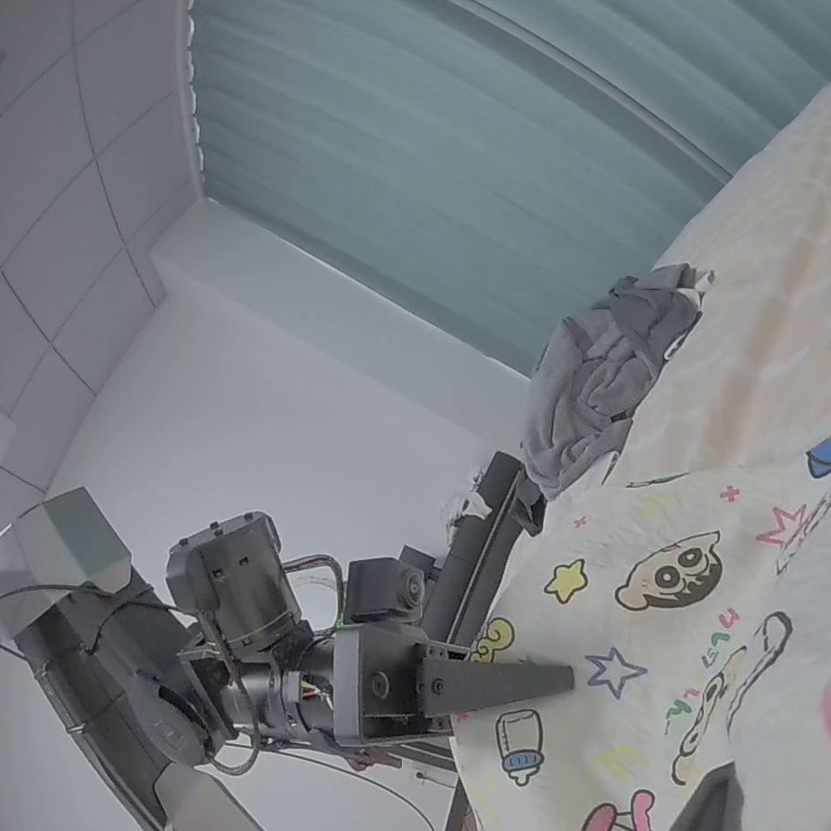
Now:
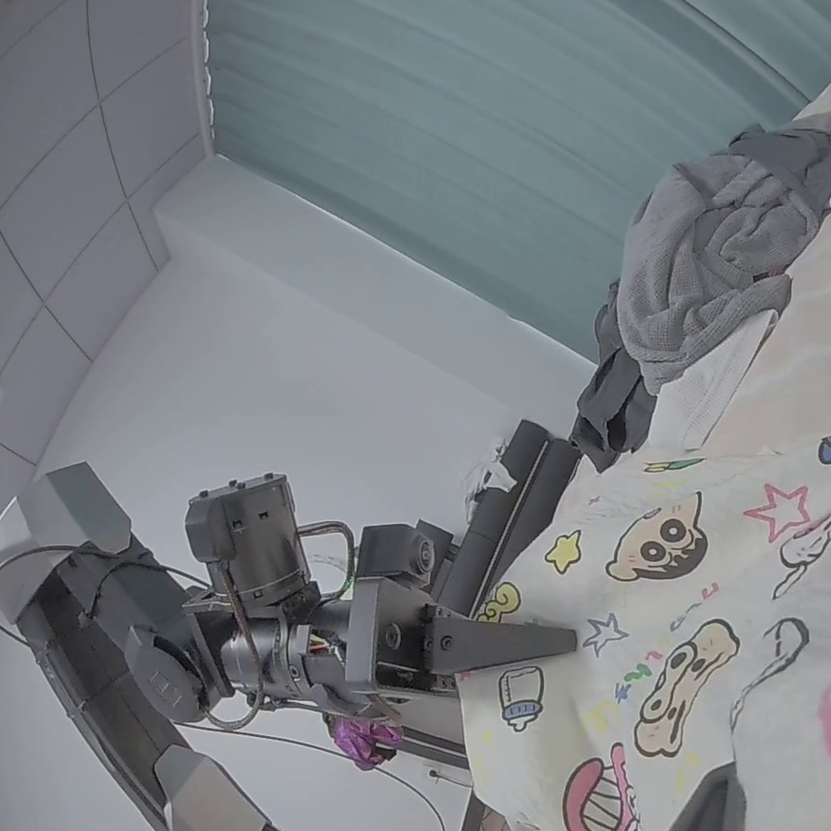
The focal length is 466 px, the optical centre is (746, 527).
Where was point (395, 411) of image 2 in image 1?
[380, 445]
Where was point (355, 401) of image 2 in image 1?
[343, 437]
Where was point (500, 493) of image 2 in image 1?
[478, 520]
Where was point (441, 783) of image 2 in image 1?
[428, 785]
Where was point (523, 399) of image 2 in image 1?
[496, 432]
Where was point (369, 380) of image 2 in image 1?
[356, 417]
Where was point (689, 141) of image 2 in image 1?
[627, 207]
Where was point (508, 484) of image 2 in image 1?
[485, 512]
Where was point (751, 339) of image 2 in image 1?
[600, 473]
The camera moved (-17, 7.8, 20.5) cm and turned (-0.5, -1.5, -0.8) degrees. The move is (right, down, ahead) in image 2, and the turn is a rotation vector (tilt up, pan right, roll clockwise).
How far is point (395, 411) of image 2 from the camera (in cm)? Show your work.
In image 1: (380, 445)
Lens distortion: too large to triangulate
Estimated depth ≈ 179.8 cm
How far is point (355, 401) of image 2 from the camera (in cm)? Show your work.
In image 1: (343, 437)
Lens distortion: too large to triangulate
Estimated depth ≈ 169.7 cm
